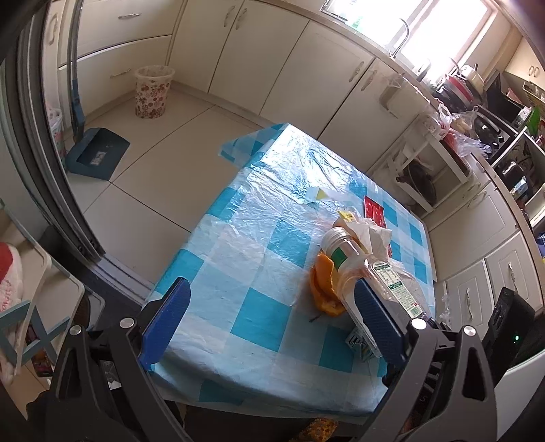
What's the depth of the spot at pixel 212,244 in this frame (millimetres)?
226 millimetres
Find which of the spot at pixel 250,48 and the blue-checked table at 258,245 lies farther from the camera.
the spot at pixel 250,48
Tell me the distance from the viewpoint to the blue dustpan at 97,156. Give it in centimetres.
63.2 centimetres
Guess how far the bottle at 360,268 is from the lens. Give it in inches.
7.7 inches
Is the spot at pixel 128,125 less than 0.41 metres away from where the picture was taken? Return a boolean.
false
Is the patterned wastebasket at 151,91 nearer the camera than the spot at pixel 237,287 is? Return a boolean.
false
